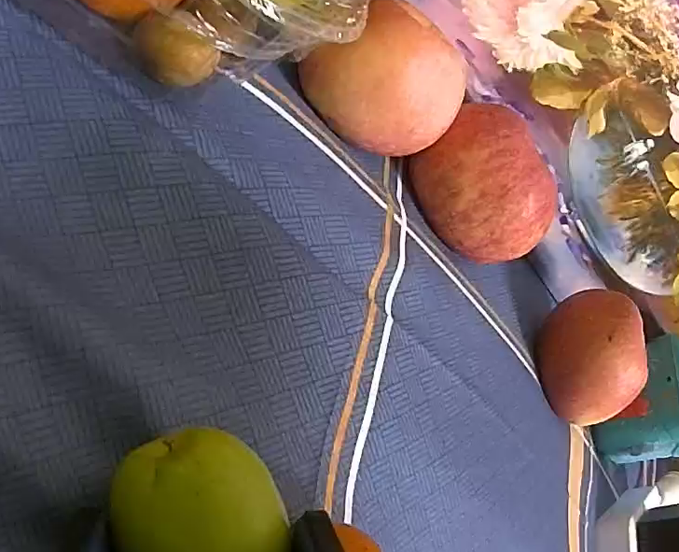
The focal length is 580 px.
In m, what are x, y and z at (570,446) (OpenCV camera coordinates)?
(0.154, 0.101, 0.339)

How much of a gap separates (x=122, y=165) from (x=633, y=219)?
1.068 feet

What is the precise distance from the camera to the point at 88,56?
15.8 cm

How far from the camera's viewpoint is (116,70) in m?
0.16

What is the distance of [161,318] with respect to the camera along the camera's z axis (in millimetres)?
144

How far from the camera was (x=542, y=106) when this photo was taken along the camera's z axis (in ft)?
0.99

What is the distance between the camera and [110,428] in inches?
4.79

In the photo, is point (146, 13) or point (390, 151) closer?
point (146, 13)

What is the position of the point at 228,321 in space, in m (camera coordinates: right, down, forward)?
(-0.032, 0.013, 0.161)

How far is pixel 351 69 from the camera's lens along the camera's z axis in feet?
0.71

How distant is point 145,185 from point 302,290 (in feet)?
0.20

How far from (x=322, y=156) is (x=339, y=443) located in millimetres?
112

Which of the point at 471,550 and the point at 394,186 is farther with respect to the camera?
the point at 394,186

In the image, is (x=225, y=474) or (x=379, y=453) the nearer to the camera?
(x=225, y=474)

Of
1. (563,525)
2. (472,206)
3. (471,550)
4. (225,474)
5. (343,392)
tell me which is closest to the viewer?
(225,474)

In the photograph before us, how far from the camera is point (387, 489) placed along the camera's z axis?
0.19m

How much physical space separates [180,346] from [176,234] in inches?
1.31

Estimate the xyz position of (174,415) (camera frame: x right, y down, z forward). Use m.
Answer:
(-0.041, 0.035, 0.137)

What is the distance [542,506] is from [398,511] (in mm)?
135

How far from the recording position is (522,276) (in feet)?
1.18

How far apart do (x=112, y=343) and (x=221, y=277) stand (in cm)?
4.3

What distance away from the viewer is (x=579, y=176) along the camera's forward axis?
0.33 m

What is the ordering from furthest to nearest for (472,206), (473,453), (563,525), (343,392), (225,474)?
(563,525), (472,206), (473,453), (343,392), (225,474)
